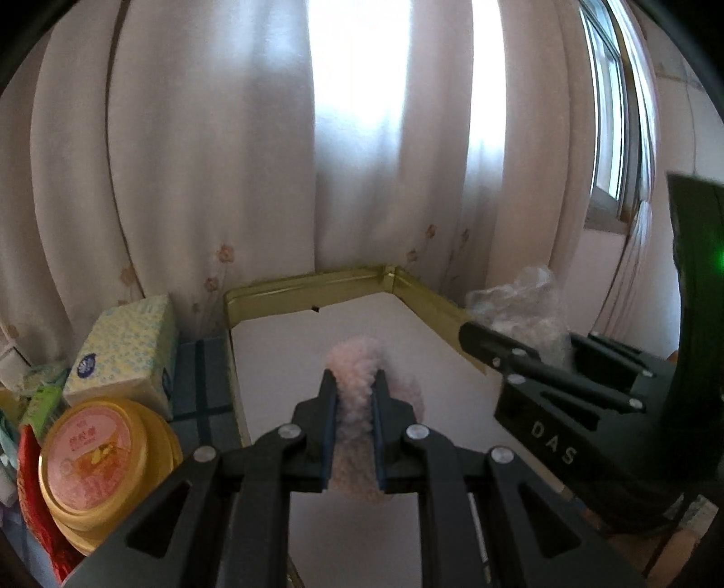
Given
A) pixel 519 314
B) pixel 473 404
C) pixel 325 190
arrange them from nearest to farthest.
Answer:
pixel 519 314 < pixel 473 404 < pixel 325 190

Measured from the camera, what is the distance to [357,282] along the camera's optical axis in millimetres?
319

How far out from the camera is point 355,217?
0.28 m

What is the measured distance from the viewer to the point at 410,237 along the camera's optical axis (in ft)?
1.03

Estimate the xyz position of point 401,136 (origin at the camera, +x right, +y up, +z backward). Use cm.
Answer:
(4.8, 17.9, -24.4)

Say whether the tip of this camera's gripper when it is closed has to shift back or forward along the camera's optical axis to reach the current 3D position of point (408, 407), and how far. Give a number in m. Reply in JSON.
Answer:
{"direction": "back", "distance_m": 0.032}

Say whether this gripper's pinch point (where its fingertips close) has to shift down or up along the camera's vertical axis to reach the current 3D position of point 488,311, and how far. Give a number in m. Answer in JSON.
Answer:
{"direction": "up", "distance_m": 0.034}

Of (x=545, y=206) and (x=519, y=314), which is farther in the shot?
(x=545, y=206)

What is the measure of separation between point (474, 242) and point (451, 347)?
0.19 m

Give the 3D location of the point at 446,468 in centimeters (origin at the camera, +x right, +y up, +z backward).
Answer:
(2.5, -4.3, -6.3)

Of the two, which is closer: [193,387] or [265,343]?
[193,387]

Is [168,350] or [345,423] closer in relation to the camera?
[345,423]

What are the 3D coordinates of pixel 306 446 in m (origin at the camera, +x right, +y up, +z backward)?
(-0.015, -0.041, -0.075)

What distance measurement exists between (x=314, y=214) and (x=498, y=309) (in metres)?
0.19

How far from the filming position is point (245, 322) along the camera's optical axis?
10.68 inches

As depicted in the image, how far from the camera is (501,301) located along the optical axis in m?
0.14

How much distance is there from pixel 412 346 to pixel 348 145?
0.20 meters

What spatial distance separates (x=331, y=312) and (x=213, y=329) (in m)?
0.13

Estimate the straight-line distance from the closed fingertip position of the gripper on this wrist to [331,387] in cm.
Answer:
3.2

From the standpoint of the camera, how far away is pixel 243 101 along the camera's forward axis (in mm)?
161

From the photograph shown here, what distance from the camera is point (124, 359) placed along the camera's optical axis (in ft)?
0.50

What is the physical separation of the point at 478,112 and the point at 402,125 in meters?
0.11

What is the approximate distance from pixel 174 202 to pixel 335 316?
7.90 inches

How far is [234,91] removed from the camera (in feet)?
0.50

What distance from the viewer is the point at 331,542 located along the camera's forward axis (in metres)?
0.11

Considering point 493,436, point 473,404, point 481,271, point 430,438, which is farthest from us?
point 481,271

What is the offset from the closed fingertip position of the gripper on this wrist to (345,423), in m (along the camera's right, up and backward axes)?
(-0.003, -0.007, 0.034)
